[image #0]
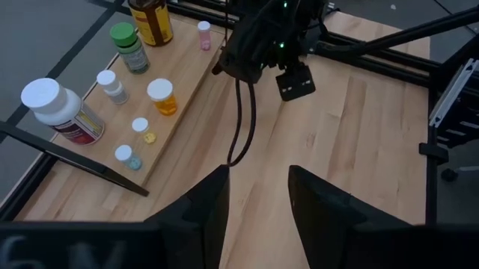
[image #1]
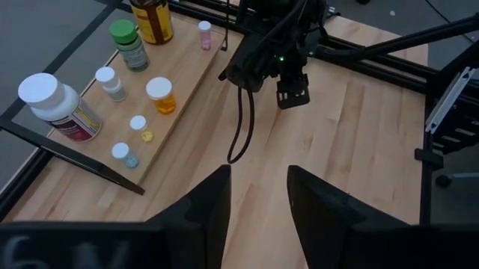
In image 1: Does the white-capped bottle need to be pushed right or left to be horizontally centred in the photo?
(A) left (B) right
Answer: (B)
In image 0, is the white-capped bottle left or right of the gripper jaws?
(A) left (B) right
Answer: (A)
